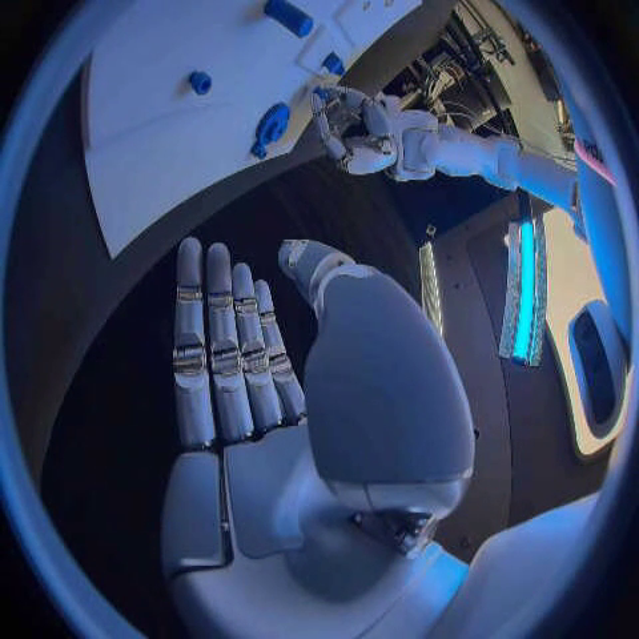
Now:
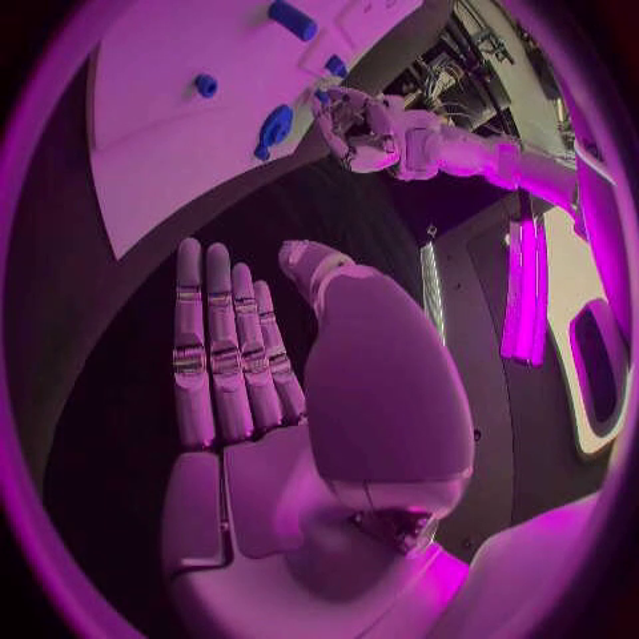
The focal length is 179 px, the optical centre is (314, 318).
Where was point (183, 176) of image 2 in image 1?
[178, 174]
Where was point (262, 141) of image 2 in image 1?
[259, 140]
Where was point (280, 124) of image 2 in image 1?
[277, 122]
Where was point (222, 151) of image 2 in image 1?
[218, 149]
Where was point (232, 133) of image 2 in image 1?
[228, 131]
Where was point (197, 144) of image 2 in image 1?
[192, 142]
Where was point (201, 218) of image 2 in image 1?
[198, 218]
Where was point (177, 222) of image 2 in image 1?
[173, 221]
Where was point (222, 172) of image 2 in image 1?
[219, 170]
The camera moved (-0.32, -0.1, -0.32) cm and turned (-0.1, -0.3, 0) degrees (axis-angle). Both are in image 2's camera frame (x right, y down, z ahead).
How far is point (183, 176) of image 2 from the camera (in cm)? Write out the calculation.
Same point in image 1: (178, 174)
Lens distortion: too large to triangulate
Depth ≈ 13.9 cm
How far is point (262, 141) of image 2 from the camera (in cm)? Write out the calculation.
Same point in image 1: (259, 140)
Lens distortion: too large to triangulate
Depth ≈ 20.9 cm
